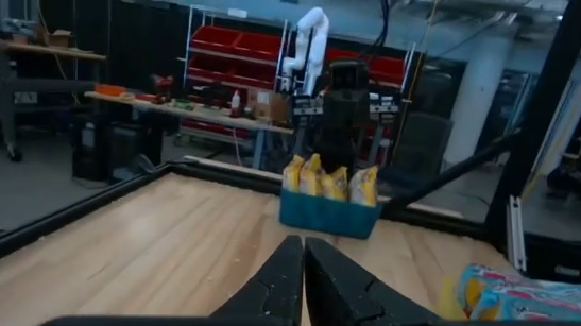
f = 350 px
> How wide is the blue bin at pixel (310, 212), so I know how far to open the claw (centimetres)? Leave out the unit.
6.2
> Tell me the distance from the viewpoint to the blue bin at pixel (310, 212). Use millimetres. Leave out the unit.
622
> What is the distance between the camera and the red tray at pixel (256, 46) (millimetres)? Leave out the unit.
4527
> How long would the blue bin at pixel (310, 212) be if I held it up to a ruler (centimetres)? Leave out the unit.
17.0
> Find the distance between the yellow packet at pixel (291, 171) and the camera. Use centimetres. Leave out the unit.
62.4
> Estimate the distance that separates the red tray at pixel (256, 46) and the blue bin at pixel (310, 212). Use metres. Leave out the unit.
4.394
